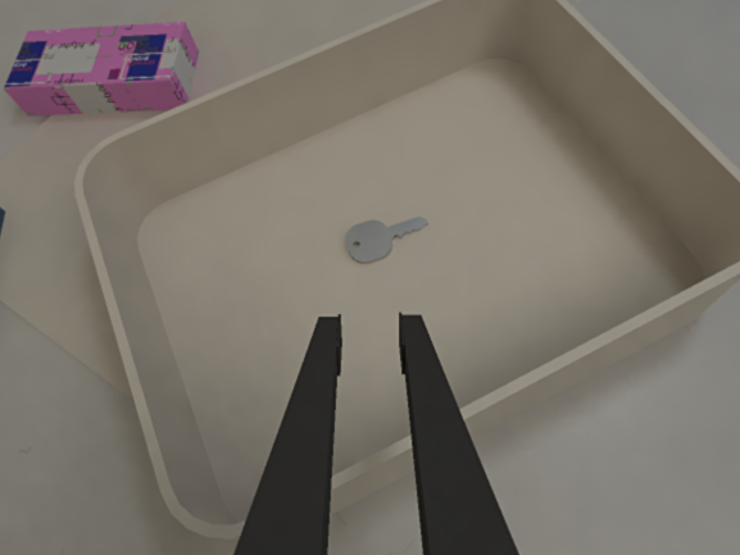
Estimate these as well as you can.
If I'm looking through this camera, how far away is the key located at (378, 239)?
The camera sees the key located at (378, 239) at a depth of 30.8 cm.
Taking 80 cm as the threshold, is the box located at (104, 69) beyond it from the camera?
nope
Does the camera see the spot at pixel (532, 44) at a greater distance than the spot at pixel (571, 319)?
yep
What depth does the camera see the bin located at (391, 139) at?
Seen from the camera, the bin located at (391, 139) lies at a depth of 34.0 cm.
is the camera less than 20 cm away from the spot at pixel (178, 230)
nope
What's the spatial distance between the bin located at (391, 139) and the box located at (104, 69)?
The vector from the bin located at (391, 139) to the box located at (104, 69) has a length of 18.6 cm.
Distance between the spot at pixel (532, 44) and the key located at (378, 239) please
Measured point to point, the spot at pixel (532, 44) and the key located at (378, 239) are 15.1 cm apart.
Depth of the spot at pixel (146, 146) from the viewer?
The range from the camera to the spot at pixel (146, 146) is 29.7 cm.
